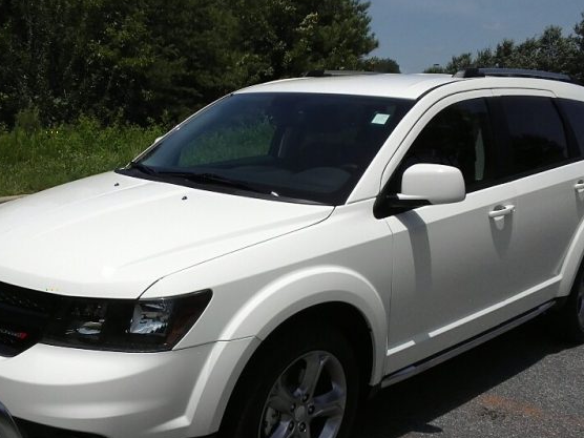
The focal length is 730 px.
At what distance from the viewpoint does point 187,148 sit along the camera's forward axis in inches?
164

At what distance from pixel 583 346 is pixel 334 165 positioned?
2.61 meters

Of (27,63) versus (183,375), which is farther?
(27,63)

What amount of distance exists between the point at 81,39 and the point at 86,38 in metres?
0.23

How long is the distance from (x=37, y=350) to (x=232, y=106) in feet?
7.53

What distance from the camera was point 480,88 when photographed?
4074mm

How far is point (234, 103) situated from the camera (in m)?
4.43

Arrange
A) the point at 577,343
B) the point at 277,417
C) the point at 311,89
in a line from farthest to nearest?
the point at 577,343 → the point at 311,89 → the point at 277,417

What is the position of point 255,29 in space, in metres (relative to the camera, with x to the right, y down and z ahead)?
(-1.61, -8.33, 32.15)

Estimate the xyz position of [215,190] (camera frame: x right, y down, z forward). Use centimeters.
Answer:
(-36, -13, 343)

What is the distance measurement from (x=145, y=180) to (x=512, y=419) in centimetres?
230

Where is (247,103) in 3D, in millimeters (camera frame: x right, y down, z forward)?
(-267, -688, 4334)

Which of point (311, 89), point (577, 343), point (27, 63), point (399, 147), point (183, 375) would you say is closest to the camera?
point (183, 375)

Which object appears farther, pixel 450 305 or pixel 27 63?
pixel 27 63

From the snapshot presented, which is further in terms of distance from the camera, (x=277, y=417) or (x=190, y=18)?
(x=190, y=18)

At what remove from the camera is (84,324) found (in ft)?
8.15

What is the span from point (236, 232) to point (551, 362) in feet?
9.13

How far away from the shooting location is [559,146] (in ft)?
15.2

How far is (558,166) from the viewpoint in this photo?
4544 mm

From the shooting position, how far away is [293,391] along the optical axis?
2949mm

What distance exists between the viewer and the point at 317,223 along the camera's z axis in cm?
304

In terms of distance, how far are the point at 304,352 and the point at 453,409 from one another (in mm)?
1454

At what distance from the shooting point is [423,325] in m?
3.50
